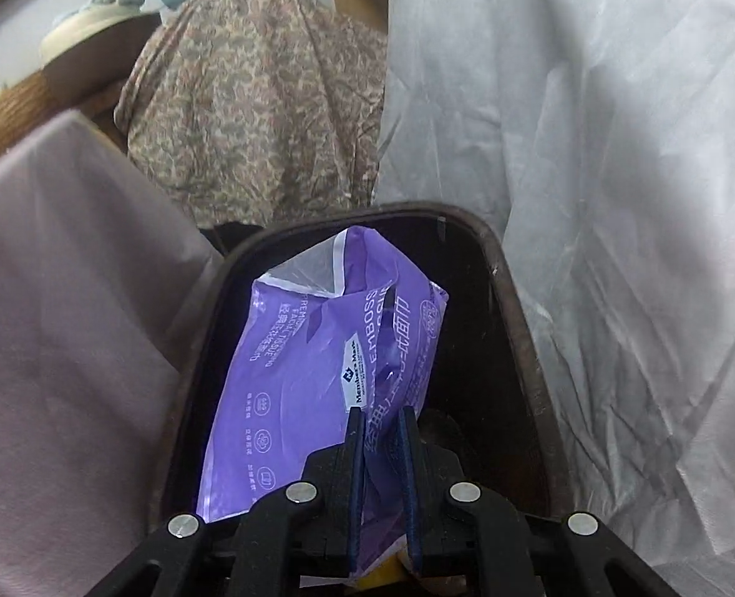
From where the picture was taken, the purple wrapper at (x=312, y=368) is about 13.5 cm away.
From the lens, the point at (x=255, y=431) is about 12.3 cm away.
Checking the bin at (x=511, y=317) against the point at (x=164, y=32), the farther from the camera turns out to be the point at (x=164, y=32).
Measured in 3D, the distance from the purple wrapper at (x=312, y=368) to the point at (x=255, y=431) is 3.1 cm.
